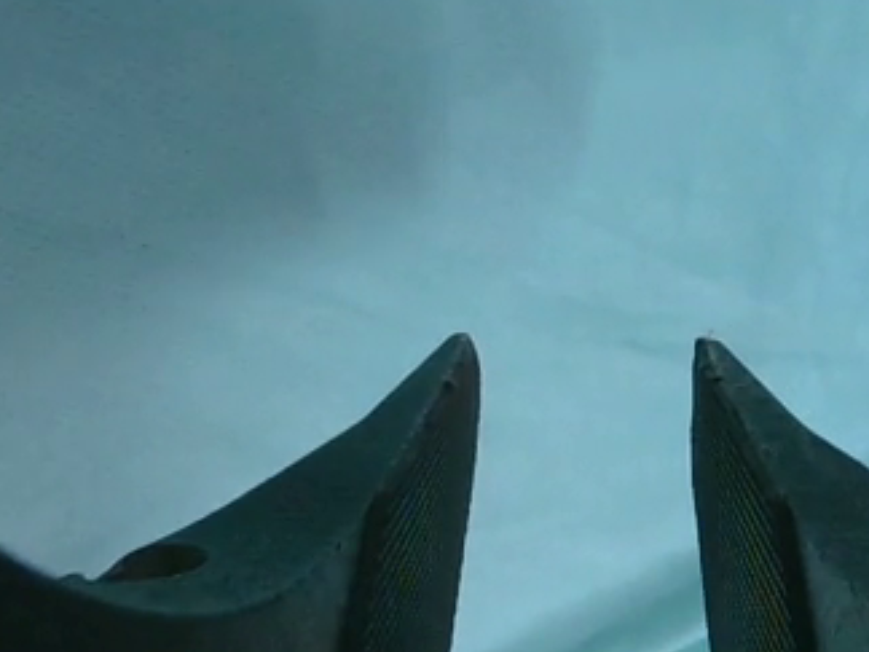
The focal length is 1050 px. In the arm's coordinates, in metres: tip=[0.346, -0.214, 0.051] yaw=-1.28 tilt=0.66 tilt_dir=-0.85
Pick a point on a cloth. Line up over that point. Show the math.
Cloth: pixel (116, 167)
Spot straight below the gripper: (425, 226)
Gap right in the picture ≈ -0.044 m
Gap up in the picture ≈ 0.028 m
Picture right, in the arm's axes = (cos(yaw), sin(yaw)) = (cos(-1.28), sin(-1.28)) = (0.287, -0.958)
Picture up, in the arm's axes = (-sin(yaw), cos(yaw)) = (0.958, 0.287)
Move = gap right · picture right + gap up · picture up = -0.044 · (0.287, -0.958) + 0.028 · (0.958, 0.287) = (0.014, 0.050) m
Target = tip + move = (0.346, -0.214) + (0.014, 0.050) = (0.360, -0.164) m
Distance to move = √(0.014² + 0.050²) = 0.052 m
Already lined up (within 0.02 m)? 0.052 ≥ 0.02, so no
